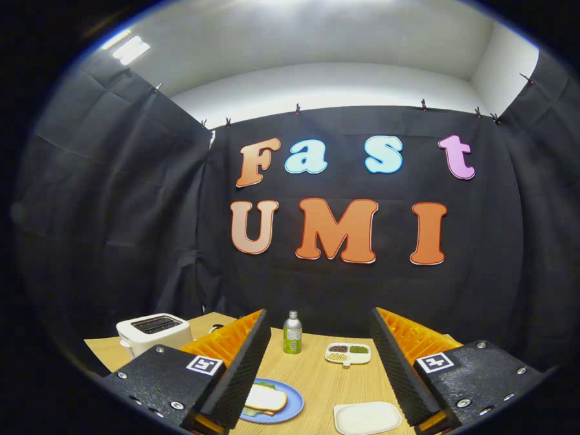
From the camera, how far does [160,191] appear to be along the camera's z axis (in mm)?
1118

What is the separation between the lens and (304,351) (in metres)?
0.609

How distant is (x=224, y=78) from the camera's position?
2.162 m

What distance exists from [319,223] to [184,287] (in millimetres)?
945

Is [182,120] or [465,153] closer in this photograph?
[465,153]

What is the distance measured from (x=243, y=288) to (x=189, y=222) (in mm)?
599

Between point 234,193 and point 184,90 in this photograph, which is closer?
point 234,193

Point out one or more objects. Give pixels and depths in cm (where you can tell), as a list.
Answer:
- green label [292,332]: 60.0 cm
- white divided dish [347,353]: 55.7 cm
- pale wooden table [315,379]: 43.0 cm
- white toaster [153,333]
- blue plate [296,404]
- bare white tray [367,417]

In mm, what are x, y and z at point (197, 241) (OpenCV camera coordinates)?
(-609, 168, 1286)

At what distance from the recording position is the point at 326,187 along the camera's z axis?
3.310ft

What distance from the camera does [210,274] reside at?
48.26 inches

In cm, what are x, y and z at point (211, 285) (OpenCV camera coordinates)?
(-50.3, 47.0, 120.1)

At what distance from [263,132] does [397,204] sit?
984 mm

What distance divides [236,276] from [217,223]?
0.390 metres

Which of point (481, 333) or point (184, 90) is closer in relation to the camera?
point (481, 333)

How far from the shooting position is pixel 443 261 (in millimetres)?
714

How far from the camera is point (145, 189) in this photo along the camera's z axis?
1.012 m

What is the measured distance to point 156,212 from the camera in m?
1.084
